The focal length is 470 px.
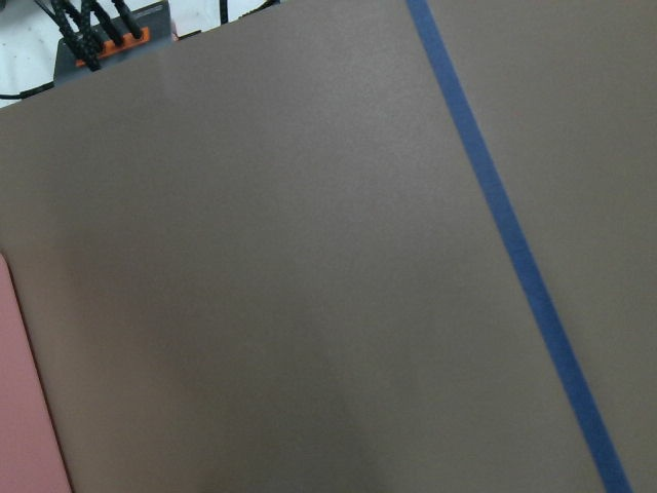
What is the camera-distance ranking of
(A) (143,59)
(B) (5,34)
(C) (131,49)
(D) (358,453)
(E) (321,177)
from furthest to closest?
1. (B) (5,34)
2. (C) (131,49)
3. (A) (143,59)
4. (E) (321,177)
5. (D) (358,453)

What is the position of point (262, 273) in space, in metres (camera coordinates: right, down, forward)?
(-0.033, 0.014, 0.229)

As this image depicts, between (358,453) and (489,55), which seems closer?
(358,453)

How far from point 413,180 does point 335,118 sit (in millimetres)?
51

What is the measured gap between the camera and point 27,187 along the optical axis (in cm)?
25.0

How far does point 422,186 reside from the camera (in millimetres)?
229

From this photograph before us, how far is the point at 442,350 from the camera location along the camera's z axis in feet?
0.700

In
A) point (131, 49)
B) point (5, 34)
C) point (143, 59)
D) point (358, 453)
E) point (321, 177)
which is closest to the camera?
point (358, 453)

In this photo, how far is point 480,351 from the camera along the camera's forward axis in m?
0.212

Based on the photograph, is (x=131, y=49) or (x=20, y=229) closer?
(x=20, y=229)

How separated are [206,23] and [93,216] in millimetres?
211

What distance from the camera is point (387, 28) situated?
24.8 cm

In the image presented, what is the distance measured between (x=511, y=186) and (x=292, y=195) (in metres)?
0.105

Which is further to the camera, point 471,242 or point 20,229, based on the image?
point 20,229

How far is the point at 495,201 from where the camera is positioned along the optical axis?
0.736ft

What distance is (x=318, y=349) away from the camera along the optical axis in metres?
0.219

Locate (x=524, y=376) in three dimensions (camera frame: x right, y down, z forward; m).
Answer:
(0.085, 0.058, 0.208)

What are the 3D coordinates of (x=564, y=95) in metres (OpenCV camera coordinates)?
(0.114, -0.073, 0.231)

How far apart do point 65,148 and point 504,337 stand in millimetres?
241

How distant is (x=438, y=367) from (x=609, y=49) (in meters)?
0.177

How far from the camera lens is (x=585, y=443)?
0.200 metres

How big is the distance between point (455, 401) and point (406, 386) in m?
0.022

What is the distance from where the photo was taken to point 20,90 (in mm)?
387
